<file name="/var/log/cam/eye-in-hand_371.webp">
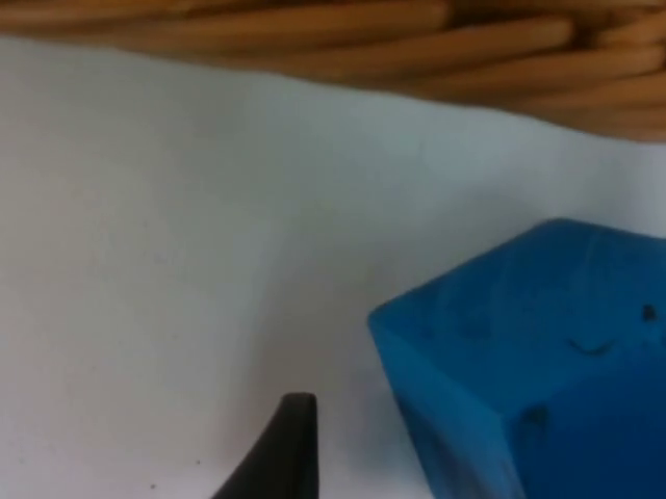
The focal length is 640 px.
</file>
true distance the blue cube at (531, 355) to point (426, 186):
4 centimeters
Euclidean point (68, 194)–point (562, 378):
8 centimeters
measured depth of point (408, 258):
13 centimeters
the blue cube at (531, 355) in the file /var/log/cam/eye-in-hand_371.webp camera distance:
10 centimeters
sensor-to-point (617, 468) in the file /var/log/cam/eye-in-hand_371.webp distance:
9 centimeters
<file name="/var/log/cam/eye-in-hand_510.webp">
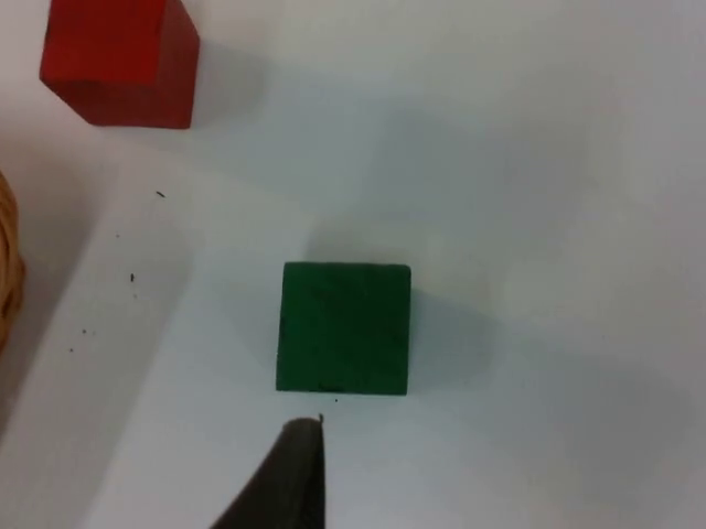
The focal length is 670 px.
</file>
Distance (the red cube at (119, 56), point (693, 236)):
25 centimeters
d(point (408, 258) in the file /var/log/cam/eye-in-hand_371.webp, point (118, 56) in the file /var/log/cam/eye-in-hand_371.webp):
7 centimeters
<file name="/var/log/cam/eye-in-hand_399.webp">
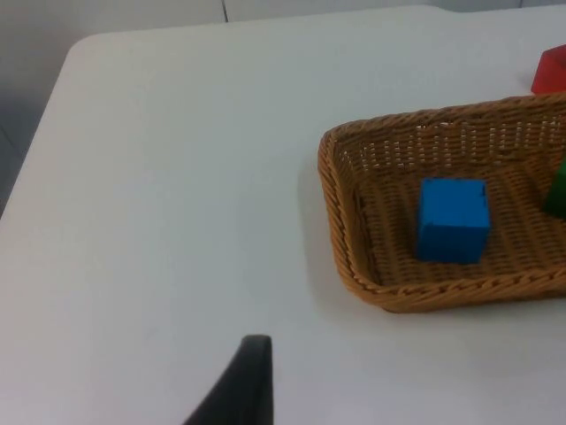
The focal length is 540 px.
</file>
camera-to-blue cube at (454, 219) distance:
42 centimeters
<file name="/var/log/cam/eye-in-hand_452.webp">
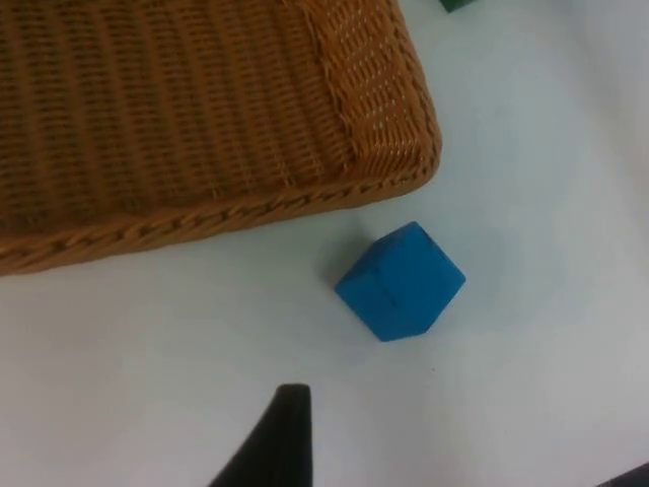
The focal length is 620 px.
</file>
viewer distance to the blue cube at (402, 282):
36 centimeters
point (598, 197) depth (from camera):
52 centimeters
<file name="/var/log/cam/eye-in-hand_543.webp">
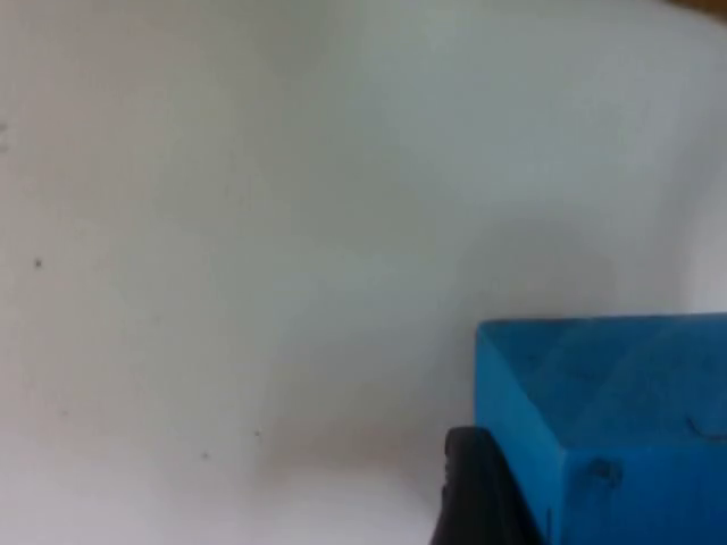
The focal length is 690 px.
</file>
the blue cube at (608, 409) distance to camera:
9 centimeters
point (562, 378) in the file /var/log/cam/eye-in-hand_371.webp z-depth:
9 centimeters
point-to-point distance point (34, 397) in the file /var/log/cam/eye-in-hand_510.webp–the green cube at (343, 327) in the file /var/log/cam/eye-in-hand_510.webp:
15 centimeters
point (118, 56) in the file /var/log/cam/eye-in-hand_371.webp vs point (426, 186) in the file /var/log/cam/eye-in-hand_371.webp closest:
Point (118, 56) in the file /var/log/cam/eye-in-hand_371.webp
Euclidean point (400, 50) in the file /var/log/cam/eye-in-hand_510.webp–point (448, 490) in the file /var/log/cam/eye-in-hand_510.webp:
20 centimeters
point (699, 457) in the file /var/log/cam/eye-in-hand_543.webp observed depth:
8 centimeters
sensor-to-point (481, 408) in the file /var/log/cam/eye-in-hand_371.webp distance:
9 centimeters
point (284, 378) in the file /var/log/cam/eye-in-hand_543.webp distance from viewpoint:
12 centimeters
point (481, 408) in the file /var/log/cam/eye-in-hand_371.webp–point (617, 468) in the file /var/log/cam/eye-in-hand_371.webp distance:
2 centimeters
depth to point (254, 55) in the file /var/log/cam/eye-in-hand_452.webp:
40 centimeters
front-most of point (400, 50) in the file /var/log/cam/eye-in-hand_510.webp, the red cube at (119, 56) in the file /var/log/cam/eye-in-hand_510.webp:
The red cube at (119, 56) in the file /var/log/cam/eye-in-hand_510.webp
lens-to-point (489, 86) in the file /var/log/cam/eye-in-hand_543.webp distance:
11 centimeters
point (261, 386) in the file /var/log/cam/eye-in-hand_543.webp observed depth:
12 centimeters
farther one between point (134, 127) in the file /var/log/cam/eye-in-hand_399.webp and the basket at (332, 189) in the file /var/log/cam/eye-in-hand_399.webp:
Point (134, 127) in the file /var/log/cam/eye-in-hand_399.webp
